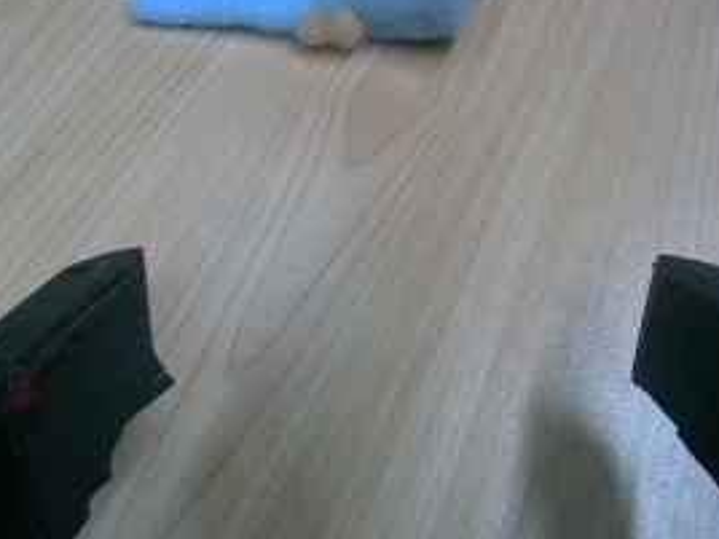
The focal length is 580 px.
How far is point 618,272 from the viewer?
0.419 feet

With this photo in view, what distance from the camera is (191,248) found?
0.134 metres

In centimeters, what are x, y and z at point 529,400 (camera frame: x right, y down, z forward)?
(3.3, 2.5, 11.3)

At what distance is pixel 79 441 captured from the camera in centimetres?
7.3

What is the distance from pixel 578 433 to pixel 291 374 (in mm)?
56

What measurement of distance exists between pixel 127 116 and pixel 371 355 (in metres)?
0.097

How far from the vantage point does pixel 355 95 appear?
15.9 cm

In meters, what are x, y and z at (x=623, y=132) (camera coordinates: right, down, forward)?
(0.067, -0.035, 0.149)

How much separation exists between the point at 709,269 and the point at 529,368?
0.132 ft

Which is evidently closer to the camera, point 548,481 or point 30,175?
point 548,481

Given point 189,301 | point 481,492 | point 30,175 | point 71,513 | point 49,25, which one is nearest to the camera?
point 71,513

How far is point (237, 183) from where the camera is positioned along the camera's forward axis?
0.144 meters

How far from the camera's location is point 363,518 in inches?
4.03

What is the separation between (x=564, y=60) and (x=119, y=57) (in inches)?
5.11

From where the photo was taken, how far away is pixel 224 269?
0.131 metres

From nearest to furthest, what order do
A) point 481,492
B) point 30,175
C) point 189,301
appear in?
point 481,492, point 189,301, point 30,175

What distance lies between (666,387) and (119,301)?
0.270 feet

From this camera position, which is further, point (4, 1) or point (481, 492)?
point (4, 1)

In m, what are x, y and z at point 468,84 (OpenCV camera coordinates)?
(0.030, -0.051, 0.160)

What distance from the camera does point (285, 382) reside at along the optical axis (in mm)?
116

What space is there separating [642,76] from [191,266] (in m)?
0.130

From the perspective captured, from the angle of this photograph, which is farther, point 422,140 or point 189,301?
point 422,140

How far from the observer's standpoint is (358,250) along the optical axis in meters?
0.132
